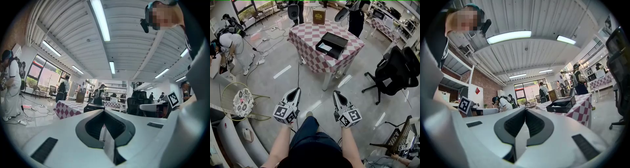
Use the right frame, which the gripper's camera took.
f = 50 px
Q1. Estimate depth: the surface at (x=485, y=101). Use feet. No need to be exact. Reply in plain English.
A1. 7 feet.

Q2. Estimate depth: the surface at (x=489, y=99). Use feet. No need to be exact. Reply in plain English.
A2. 8 feet.

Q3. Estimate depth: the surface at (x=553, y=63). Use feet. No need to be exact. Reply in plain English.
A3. 12 feet.

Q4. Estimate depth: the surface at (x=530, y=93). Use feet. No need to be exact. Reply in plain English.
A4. 15 feet.

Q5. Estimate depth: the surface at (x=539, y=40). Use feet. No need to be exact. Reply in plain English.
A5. 5 feet.

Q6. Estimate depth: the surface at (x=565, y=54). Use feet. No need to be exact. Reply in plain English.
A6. 8 feet.

